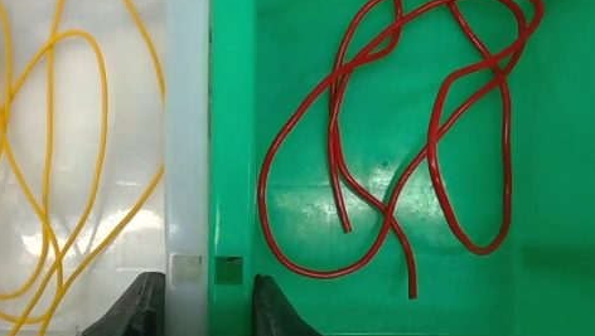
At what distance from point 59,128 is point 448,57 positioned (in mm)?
150

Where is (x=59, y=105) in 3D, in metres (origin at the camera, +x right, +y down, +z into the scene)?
(-0.091, -0.024, 0.203)

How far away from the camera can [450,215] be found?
212mm

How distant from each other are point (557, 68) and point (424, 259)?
80 millimetres

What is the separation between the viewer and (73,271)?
197mm

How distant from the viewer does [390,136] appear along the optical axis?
21.4cm

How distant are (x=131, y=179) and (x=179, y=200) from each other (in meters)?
0.086

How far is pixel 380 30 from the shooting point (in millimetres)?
217

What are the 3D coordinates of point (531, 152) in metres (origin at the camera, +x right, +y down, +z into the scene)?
(0.084, -0.005, 0.212)

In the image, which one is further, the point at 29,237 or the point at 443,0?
the point at 443,0

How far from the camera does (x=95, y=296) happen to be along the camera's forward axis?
0.647 ft

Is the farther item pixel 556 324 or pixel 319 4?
pixel 319 4

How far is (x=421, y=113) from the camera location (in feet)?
0.708

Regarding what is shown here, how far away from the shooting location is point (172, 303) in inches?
4.88

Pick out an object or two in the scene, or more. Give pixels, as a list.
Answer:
- red cable (449, 126)
- yellow cable (1, 123)

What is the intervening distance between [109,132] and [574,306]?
0.172 meters

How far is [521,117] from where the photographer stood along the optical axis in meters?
0.217
